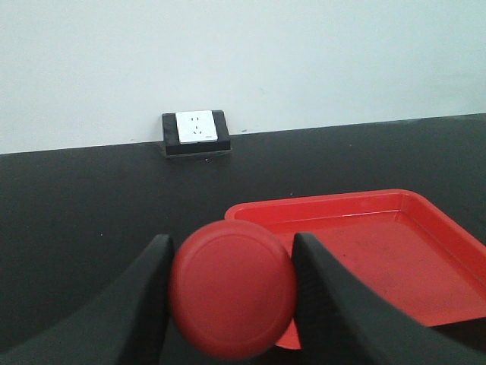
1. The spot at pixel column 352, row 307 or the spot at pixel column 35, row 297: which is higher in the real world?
the spot at pixel column 352, row 307
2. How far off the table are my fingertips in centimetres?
27.1 cm
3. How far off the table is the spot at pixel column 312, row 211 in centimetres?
1.7 cm
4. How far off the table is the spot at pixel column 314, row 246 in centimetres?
28.6 cm
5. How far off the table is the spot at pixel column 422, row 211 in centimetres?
2.3 cm
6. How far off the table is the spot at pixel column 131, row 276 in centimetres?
28.8 cm
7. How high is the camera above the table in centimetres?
35.2 cm
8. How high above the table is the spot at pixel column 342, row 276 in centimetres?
28.8 cm
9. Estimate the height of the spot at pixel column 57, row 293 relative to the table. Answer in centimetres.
0.0 cm
